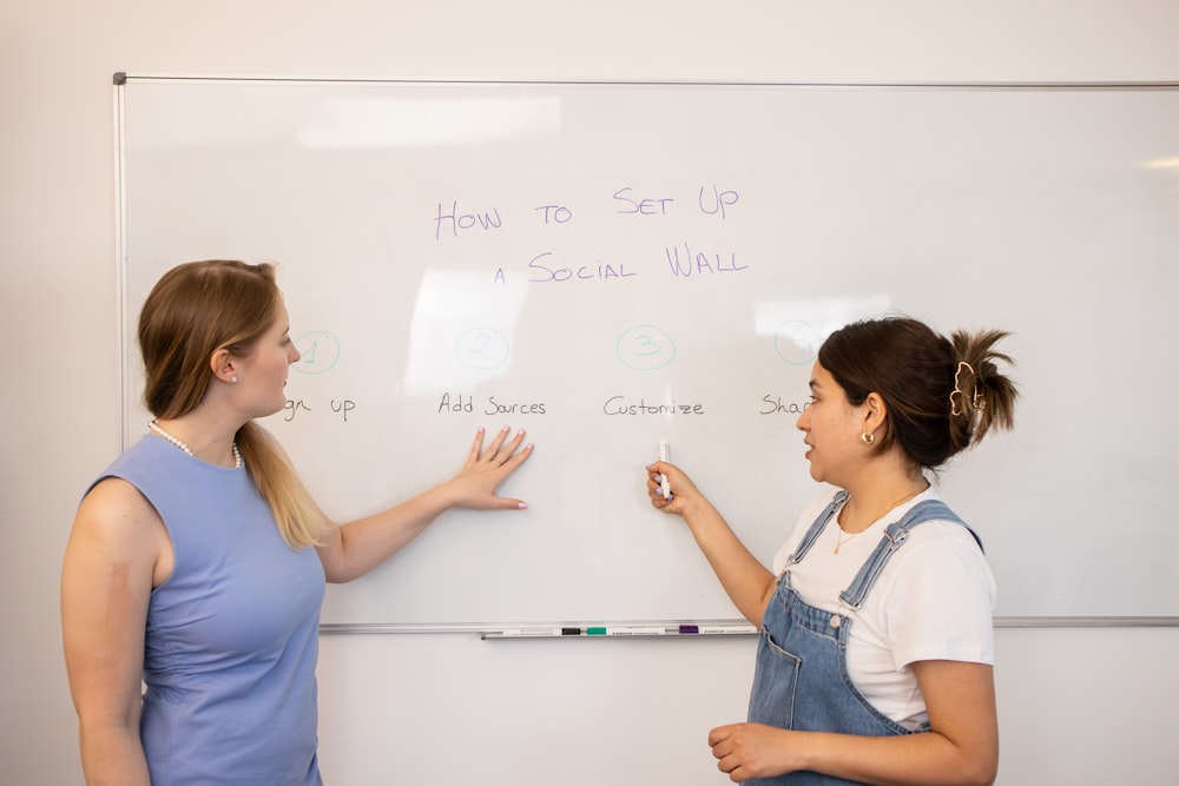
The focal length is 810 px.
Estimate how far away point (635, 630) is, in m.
1.707
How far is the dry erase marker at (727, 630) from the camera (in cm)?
171.4
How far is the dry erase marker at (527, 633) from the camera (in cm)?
169.9
